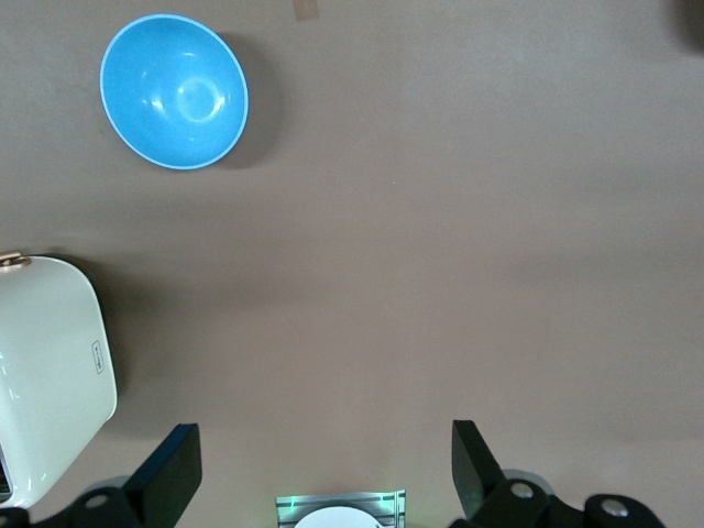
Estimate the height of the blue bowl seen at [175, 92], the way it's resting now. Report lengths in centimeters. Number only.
5.2

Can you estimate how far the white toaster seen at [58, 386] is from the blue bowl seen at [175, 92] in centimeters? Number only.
32.6

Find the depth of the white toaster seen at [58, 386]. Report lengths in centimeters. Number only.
43.5

